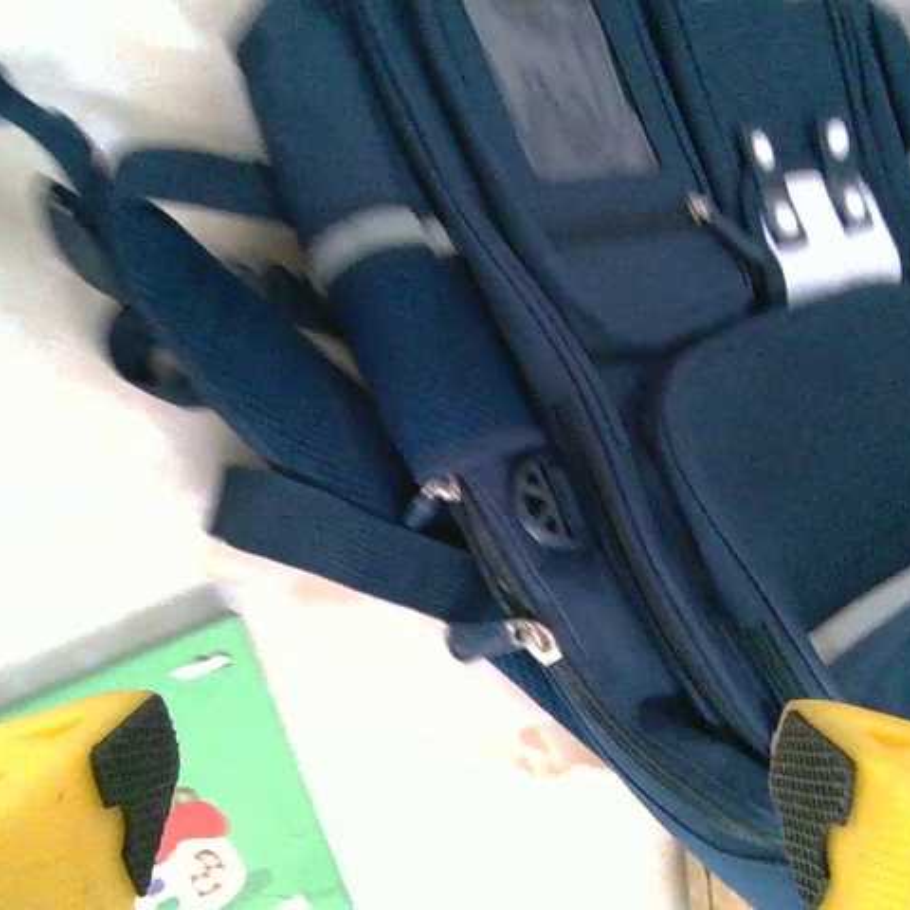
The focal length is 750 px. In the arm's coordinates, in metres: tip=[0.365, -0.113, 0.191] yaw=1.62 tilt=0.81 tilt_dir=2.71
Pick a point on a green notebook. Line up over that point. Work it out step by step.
Green notebook: at (245, 848)
Going straight down, the gripper lands at: (247, 677)
Offset right in the picture ≈ 0.003 m
Offset up in the picture ≈ -0.051 m
Picture right, in the arm's axes = (cos(yaw), sin(yaw)) = (cos(1.62), sin(1.62)) = (-0.049, 0.999)
Picture up, in the arm's axes = (-sin(yaw), cos(yaw)) = (-0.999, -0.049)
Move = offset right * picture right + offset up * picture up = 0.003 * (-0.049, 0.999) + (-0.051) * (-0.999, -0.049) = (0.051, 0.005) m
New position = tip + move = (0.365, -0.113) + (0.051, 0.005) = (0.416, -0.108) m
Length of the move = sqrt(0.051^2 + 0.005^2) = 0.051 m
Lined up to begin with (within 0.02 m)? 0.051 >= 0.02, so no
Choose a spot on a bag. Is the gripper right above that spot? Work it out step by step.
Bag: at (675, 425)
Going straight down, the gripper lands at: (247, 677)
Offset right in the picture ≈ 0.123 m
Offset up in the picture ≈ 0.082 m
Picture right, in the arm's axes = (cos(yaw), sin(yaw)) = (cos(1.62), sin(1.62)) = (-0.049, 0.999)
Picture up, in the arm's axes = (-sin(yaw), cos(yaw)) = (-0.999, -0.049)
Move = offset right * picture right + offset up * picture up = 0.123 * (-0.049, 0.999) + 0.082 * (-0.999, -0.049) = (-0.088, 0.119) m
New position = tip + move = (0.365, -0.113) + (-0.088, 0.119) = (0.277, 0.006) m
Length of the move = sqrt((-0.088)^2 + 0.119^2) = 0.148 m
Lined up (within 0.02 m)? 0.148 >= 0.02, so no
